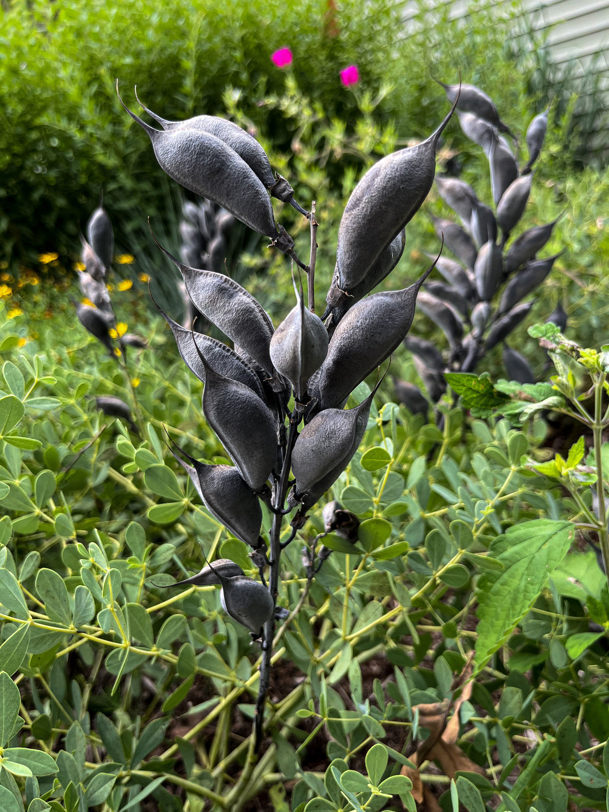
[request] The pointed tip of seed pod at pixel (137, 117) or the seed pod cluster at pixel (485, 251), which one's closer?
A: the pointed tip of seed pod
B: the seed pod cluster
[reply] A
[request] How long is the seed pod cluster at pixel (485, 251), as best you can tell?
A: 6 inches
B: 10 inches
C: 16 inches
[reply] A
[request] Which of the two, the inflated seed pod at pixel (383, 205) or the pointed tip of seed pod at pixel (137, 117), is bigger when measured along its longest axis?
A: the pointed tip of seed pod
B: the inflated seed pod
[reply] B
